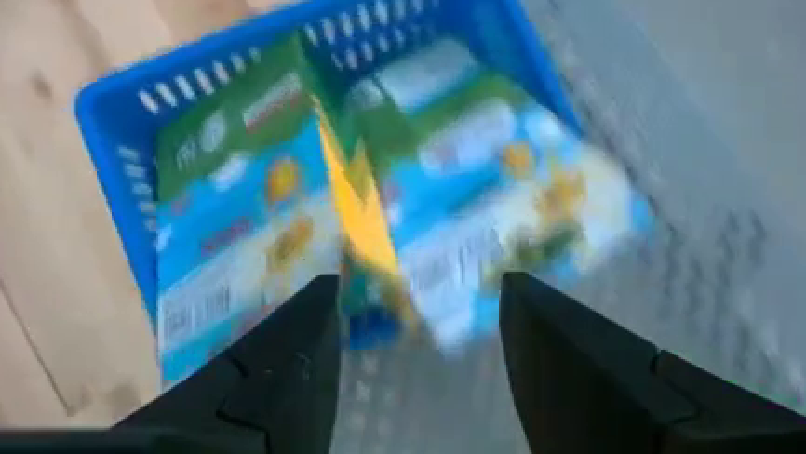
* **end effector tip to the blue tray at pixel (138, 153) distance:** 159mm
